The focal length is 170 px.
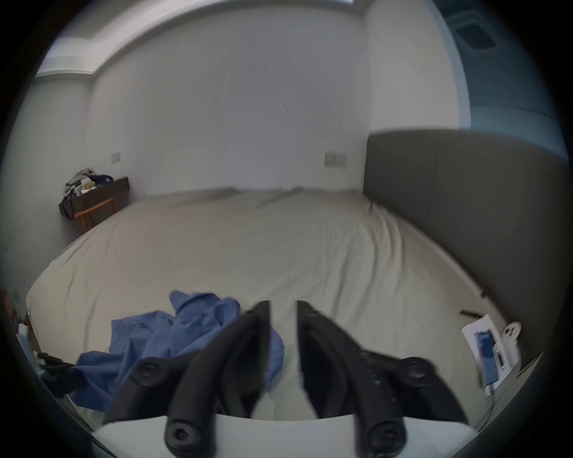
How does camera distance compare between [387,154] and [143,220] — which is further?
[387,154]

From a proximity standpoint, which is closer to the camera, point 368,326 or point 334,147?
point 368,326

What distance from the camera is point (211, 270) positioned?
43.1cm

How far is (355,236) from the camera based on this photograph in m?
0.614

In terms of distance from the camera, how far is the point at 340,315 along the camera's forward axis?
310mm

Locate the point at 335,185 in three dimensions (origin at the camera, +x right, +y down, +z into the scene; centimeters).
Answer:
(39.4, -35.3, 129.1)

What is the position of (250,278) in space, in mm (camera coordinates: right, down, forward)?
(-92, 125, 411)

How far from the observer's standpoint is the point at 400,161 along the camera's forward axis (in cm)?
73.5

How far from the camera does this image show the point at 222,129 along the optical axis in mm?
1088

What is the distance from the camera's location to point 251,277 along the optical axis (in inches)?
16.37

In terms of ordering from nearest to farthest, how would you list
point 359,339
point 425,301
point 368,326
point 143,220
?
point 359,339
point 368,326
point 425,301
point 143,220

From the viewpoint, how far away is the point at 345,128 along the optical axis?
3.583 feet

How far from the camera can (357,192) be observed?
1.275 meters

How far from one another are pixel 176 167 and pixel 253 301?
1.399 m

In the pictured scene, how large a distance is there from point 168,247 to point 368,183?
50.70 inches

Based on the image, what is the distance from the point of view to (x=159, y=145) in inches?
43.02

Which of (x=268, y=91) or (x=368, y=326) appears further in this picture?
(x=268, y=91)

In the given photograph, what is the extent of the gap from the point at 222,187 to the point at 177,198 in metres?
0.377

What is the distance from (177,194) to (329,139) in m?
1.301

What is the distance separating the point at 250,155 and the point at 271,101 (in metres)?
0.447

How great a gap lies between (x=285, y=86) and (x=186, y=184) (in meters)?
1.124

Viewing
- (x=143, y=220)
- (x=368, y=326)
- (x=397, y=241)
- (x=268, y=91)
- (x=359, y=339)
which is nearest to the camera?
(x=359, y=339)

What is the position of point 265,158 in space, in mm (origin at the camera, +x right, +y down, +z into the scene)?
(-160, -540, 1199)
